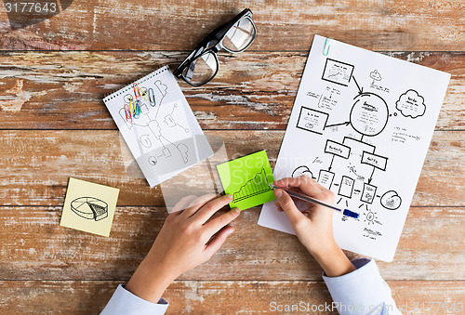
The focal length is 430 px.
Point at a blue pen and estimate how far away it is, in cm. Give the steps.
Position in the image: (318, 202)
Endpoints: (268, 184), (358, 216)
Size in the image = sqrt((358 - 268)**2 + (216 - 184)**2) = 96 px
Real size ~ 13.9 cm
Depth = focal length * real size / size in the image = 430 * 13.9 / 96 = 62.3 cm
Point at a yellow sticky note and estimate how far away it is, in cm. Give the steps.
Position in the image: (89, 207)
Endpoints: (66, 197), (112, 216)
Size in the image = sqrt((112 - 66)**2 + (216 - 197)**2) = 50 px
Real size ~ 7.6 cm
Depth = focal length * real size / size in the image = 430 * 7.6 / 50 = 65.4 cm
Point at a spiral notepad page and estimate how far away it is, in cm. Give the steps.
Position in the image: (158, 125)
Endpoints: (134, 82), (182, 170)
Size in the image = sqrt((182 - 134)**2 + (170 - 82)**2) = 100 px
Real size ~ 15.0 cm
Depth = focal length * real size / size in the image = 430 * 15.0 / 100 = 64.5 cm
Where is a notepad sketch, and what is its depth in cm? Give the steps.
Position in the image: (361, 139)
Endpoints: (350, 249), (368, 52)
Size in the image = sqrt((368 - 350)**2 + (249 - 52)**2) = 198 px
Real size ~ 29.8 cm
Depth = focal length * real size / size in the image = 430 * 29.8 / 198 = 64.7 cm
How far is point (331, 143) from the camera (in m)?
0.652
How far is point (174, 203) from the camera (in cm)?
65.7
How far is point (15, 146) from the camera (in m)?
0.653
